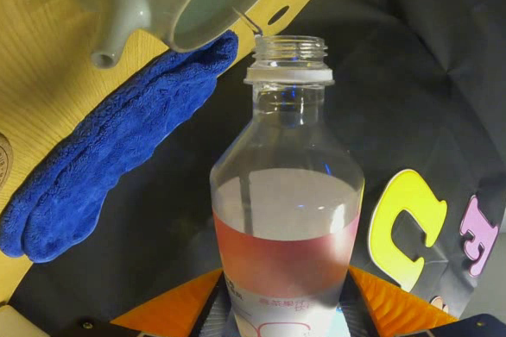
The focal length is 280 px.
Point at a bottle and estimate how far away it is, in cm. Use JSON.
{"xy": [286, 174], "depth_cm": 8.6}
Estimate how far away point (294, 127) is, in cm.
9.2
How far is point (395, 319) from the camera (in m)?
0.08
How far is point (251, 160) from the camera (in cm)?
9.0
